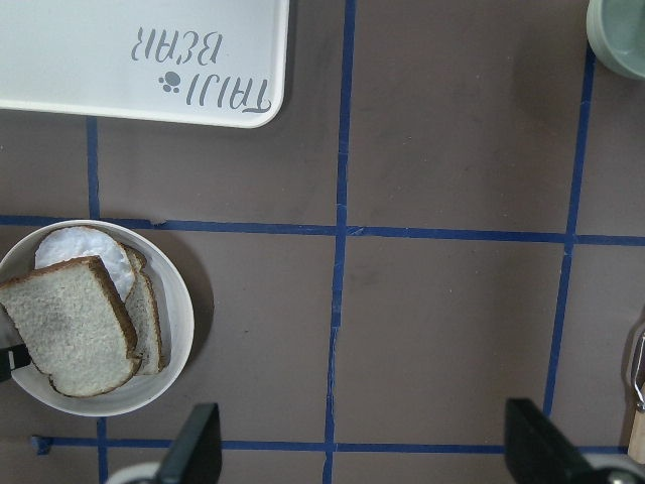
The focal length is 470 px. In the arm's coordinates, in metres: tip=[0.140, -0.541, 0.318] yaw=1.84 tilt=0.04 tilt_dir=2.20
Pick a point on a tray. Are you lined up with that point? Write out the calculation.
Tray: at (191, 61)
Going straight down, the gripper lands at: (326, 268)
Offset right in the image ≈ -0.123 m
Offset up in the image ≈ 0.202 m
Image right, in the arm's axes = (cos(yaw), sin(yaw)) = (cos(1.84), sin(1.84)) = (-0.266, 0.964)
Image up, in the arm's axes = (-sin(yaw), cos(yaw)) = (-0.964, -0.266)
Move = offset right × image right + offset up × image up = -0.123 × (-0.266, 0.964) + 0.202 × (-0.964, -0.266) = (-0.162, -0.172) m
Goal = tip + move = (0.140, -0.541) + (-0.162, -0.172) = (-0.022, -0.713) m
Length of the move = √((-0.162)² + (-0.172)²) = 0.236 m
Lined up (within 0.02 m)? 0.236 ≥ 0.02, so no
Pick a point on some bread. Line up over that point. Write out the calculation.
Bread: at (66, 308)
Going straight down, the gripper lands at: (326, 268)
Offset right in the image ≈ -0.243 m
Offset up in the image ≈ -0.024 m
Image right, in the arm's axes = (cos(yaw), sin(yaw)) = (cos(1.84), sin(1.84)) = (-0.266, 0.964)
Image up, in the arm's axes = (-sin(yaw), cos(yaw)) = (-0.964, -0.266)
Move = offset right × image right + offset up × image up = -0.243 × (-0.266, 0.964) + (-0.024) × (-0.964, -0.266) = (0.088, -0.228) m
Goal = tip + move = (0.140, -0.541) + (0.088, -0.228) = (0.228, -0.769) m
Length of the move = √(0.088² + (-0.228)²) = 0.244 m
Lined up already (within 0.02 m)? 0.244 ≥ 0.02, so no
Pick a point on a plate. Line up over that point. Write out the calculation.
Plate: at (142, 388)
Going straight down, the gripper lands at: (326, 268)
Offset right in the image ≈ -0.193 m
Offset up in the image ≈ -0.122 m
Image right, in the arm's axes = (cos(yaw), sin(yaw)) = (cos(1.84), sin(1.84)) = (-0.266, 0.964)
Image up, in the arm's axes = (-sin(yaw), cos(yaw)) = (-0.964, -0.266)
Move = offset right × image right + offset up × image up = -0.193 × (-0.266, 0.964) + (-0.122) × (-0.964, -0.266) = (0.169, -0.154) m
Goal = tip + move = (0.140, -0.541) + (0.169, -0.154) = (0.309, -0.695) m
Length of the move = √(0.169² + (-0.154)²) = 0.229 m
Lined up already (within 0.02 m)? 0.229 ≥ 0.02, so no
